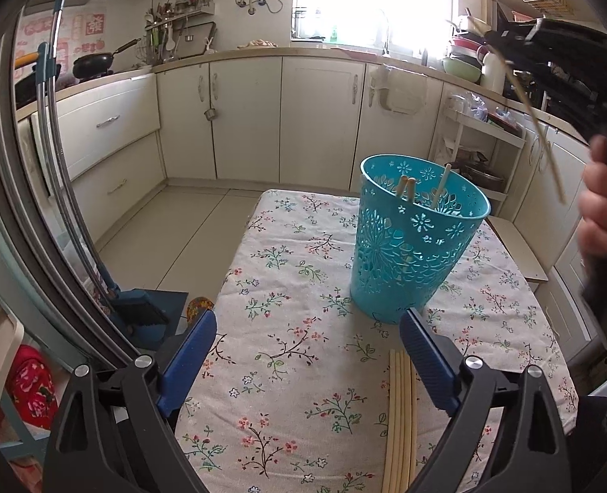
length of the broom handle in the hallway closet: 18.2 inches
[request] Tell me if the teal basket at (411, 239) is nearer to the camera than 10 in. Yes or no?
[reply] Yes
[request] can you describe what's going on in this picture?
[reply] a gripper with two dark jaws with blue pads is over a table covered in a flowery cloth, in a kitchen with white cabinets. a teal perforated basket with a few sticks in it stands on the table, and more thin wooden sticks lie in front of it. at the right edge, part of a hand and another dark gripper holding a stick can be seen.
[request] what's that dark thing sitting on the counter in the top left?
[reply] it's a black frying pan with a long handle.
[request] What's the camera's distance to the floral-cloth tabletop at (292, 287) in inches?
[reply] 11.8 in
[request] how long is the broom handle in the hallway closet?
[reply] the broom handle is 18.2 inches long.
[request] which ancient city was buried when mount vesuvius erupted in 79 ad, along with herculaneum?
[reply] pompeii
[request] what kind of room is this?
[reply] a kitchen
